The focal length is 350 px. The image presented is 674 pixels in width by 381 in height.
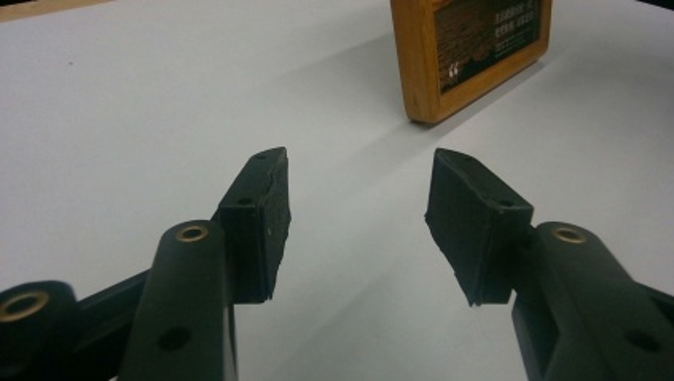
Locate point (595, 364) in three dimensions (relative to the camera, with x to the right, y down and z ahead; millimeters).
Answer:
(36, 25, 48)

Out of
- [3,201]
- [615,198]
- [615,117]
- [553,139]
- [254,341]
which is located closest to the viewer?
[254,341]

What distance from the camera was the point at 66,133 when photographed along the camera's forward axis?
196mm

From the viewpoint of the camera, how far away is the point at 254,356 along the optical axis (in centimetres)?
12.2

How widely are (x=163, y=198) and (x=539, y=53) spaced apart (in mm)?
306

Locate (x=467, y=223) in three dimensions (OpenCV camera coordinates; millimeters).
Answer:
(32, 8, 86)

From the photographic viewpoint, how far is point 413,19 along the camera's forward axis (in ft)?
0.619

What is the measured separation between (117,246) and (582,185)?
24.3 centimetres

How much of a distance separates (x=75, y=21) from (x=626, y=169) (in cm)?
43.2

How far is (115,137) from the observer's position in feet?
0.645

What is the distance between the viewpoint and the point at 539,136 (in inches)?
8.99

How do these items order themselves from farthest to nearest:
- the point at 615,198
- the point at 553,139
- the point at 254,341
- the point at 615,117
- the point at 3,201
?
the point at 615,117
the point at 553,139
the point at 615,198
the point at 3,201
the point at 254,341

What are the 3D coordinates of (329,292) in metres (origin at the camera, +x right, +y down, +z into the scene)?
(-0.003, 0.042, 0.141)

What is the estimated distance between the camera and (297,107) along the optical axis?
0.230 m

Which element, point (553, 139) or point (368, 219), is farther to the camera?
point (553, 139)

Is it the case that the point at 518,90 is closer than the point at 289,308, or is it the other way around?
the point at 289,308

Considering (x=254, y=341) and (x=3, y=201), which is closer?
(x=254, y=341)

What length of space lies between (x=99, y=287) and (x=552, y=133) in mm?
269

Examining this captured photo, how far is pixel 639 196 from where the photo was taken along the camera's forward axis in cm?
19.5

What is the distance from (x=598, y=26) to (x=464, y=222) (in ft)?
1.411

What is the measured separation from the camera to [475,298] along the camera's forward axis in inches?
3.33

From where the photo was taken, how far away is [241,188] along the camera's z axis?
8.4 centimetres

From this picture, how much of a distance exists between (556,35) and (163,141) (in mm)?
380
